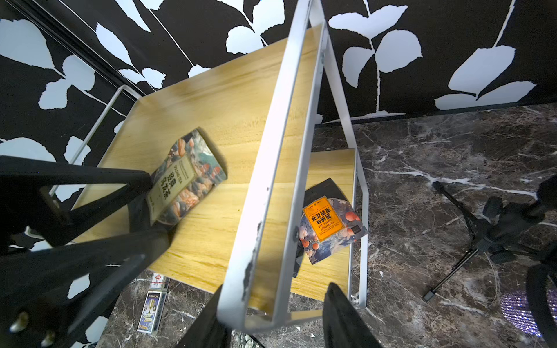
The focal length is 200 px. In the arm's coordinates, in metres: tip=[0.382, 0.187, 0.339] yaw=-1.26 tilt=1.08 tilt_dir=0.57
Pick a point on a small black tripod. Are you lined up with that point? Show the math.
Small black tripod: pixel (494, 238)
Going straight down, the gripper lands at: (277, 290)
Error right in the image: about 0.185 m
Error up in the image: about 0.065 m
Image right, in the arm's axes = (cos(yaw), sin(yaw)) = (cos(-1.26), sin(-1.26)) = (0.306, -0.952)
Image up, in the arm's axes = (-sin(yaw), cos(yaw)) = (0.952, 0.306)
Move = error right * image right + error up * image up = 0.185 * (0.306, -0.952) + 0.065 * (0.952, 0.306) = (0.118, -0.156) m
Goal = tip + move = (0.382, 0.187) + (0.118, -0.156) = (0.500, 0.031) m
Length of the move = sqrt(0.118^2 + (-0.156)^2) = 0.196 m
Lined up (within 0.02 m)? 0.196 >= 0.02, so no
